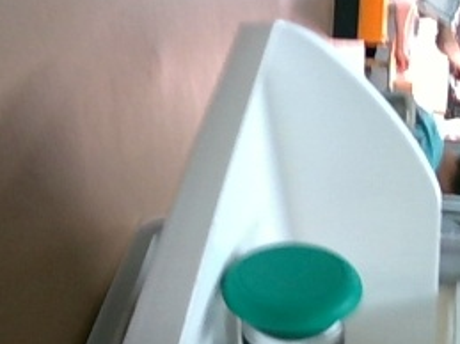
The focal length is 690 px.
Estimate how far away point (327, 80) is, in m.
0.236
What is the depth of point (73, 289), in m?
0.278
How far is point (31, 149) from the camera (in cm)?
24.0
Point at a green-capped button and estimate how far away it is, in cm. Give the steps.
Pixel: (288, 288)
Endpoints: (222, 290), (361, 290)
Size in the image = 361 − 222 = 139 px
Actual size ≈ 3.8 cm
Depth = focal length × actual size ÷ size in the image = 690 × 3.8 ÷ 139 = 18.9 cm
